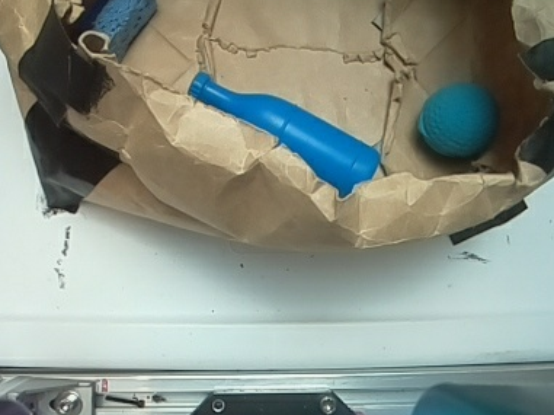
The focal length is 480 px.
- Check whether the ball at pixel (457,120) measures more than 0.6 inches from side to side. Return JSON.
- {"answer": true}
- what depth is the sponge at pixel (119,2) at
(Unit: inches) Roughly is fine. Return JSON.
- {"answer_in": 10}
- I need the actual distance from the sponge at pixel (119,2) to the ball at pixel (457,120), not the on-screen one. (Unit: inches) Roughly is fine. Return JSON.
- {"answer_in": 8}
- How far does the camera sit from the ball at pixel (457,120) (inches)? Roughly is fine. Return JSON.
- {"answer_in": 10}
